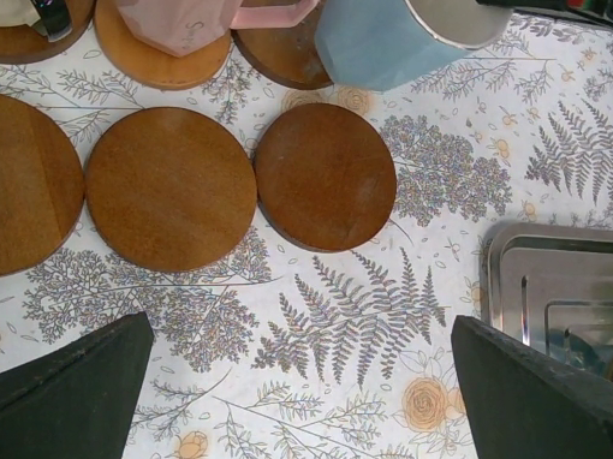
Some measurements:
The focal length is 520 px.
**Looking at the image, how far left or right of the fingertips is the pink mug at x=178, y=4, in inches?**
2.6 inches to the left

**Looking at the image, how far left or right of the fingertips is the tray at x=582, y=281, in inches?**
9.7 inches to the right

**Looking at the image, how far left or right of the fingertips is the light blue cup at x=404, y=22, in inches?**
2.1 inches to the right

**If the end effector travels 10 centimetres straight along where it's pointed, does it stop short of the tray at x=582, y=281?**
Yes

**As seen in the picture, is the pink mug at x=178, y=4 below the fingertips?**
No

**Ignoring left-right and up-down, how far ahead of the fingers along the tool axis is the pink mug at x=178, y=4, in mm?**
About 198 millimetres

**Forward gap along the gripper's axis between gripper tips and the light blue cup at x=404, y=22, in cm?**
About 18.4 centimetres

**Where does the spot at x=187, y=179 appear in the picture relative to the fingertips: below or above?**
Above

